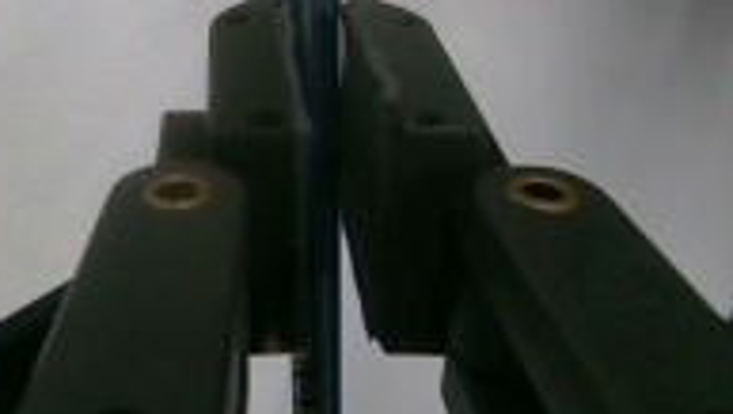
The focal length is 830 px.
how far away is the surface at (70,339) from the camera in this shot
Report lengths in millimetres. 59mm
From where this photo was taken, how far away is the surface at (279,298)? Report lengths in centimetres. 8.6cm
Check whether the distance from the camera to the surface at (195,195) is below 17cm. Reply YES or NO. YES
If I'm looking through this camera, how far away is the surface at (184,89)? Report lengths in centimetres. 22.6cm
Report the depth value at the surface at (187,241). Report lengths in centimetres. 7.0cm
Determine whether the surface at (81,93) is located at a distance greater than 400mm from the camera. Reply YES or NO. NO
